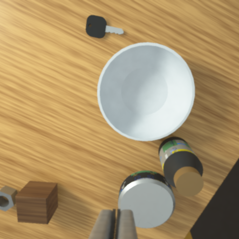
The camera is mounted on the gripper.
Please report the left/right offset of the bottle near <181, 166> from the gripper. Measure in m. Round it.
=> right 0.06 m
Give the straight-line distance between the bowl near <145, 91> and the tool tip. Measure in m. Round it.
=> approx. 0.21 m
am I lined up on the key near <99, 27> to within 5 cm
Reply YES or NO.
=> NO
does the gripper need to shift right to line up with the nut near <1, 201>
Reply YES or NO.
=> NO
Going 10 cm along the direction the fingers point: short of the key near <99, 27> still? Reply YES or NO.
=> YES
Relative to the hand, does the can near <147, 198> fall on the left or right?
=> right
